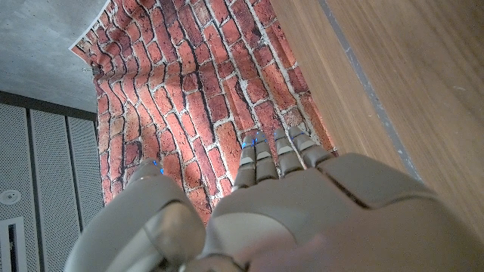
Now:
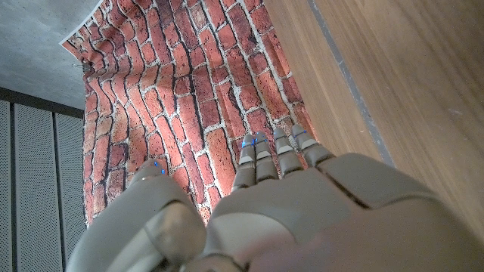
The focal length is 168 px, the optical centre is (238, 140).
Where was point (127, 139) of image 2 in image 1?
[139, 137]
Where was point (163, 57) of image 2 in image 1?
[169, 55]
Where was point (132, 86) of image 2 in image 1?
[142, 86]
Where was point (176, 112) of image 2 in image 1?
[185, 109]
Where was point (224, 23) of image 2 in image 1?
[227, 17]
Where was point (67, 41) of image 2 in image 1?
[76, 46]
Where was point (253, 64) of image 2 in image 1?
[258, 57]
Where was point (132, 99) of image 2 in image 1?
[142, 98]
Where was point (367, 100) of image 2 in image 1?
[374, 85]
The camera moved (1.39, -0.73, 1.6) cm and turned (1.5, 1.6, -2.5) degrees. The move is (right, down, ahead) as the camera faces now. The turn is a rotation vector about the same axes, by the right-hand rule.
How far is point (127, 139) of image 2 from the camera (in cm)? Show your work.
In image 1: (139, 137)
Lens distortion: small
With the camera's turn undone = (139, 137) rotated by (-1.5, -1.6, 2.5) degrees = (133, 137)
Disparity in x = 133 - 127 = 6 px, too small to triangulate
Depth by eye ≈ 65.1 cm
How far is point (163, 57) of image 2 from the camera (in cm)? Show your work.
In image 1: (169, 55)
Lens distortion: small, but non-square pixels can throw off triangulation
Depth by eye ≈ 73.2 cm
